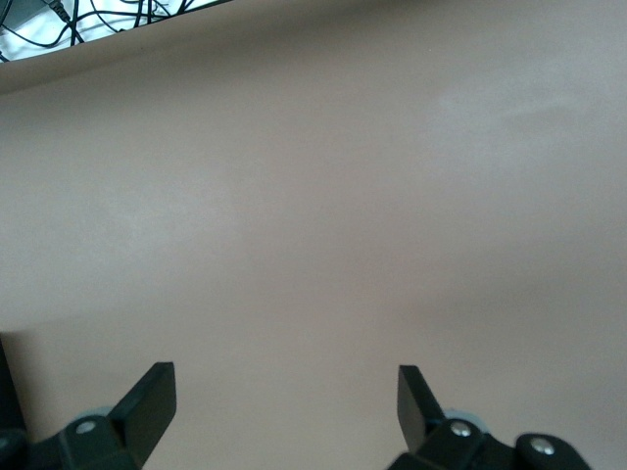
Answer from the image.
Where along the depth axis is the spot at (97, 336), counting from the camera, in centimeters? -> About 62.7 cm.
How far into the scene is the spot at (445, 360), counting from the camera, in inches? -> About 24.3 in.
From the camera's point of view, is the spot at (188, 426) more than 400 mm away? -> Yep.
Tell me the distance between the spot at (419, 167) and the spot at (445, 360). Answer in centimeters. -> About 31.6 cm.
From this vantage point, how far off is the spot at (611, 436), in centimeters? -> About 61.5 cm.
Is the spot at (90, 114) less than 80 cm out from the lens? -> Yep.
